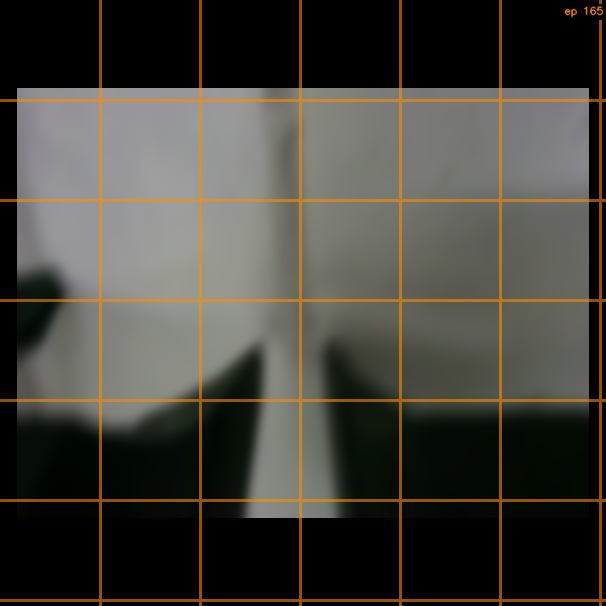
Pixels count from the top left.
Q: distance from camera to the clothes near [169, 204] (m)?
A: The z-distance from the camera to the clothes near [169, 204] is 0.212 m.
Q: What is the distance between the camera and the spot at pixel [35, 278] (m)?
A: By my estimate, the spot at pixel [35, 278] is 0.348 m from the camera.
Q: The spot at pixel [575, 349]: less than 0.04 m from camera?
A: No.
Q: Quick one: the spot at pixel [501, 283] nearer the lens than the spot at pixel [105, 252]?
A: Yes.
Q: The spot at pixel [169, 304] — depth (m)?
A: The spot at pixel [169, 304] is at a depth of 0.235 m.
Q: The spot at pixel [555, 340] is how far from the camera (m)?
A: The depth at the spot at pixel [555, 340] is 0.098 m.
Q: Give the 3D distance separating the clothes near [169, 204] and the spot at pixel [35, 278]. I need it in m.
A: The spot at pixel [35, 278] lies at a distance from the clothes near [169, 204] of about 0.232 m.
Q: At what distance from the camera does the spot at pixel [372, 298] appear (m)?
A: Seen from the camera, the spot at pixel [372, 298] lies at a depth of 0.133 m.
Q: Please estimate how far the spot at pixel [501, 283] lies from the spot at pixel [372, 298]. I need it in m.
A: The distance separating the spot at pixel [501, 283] and the spot at pixel [372, 298] is roughly 0.044 m.
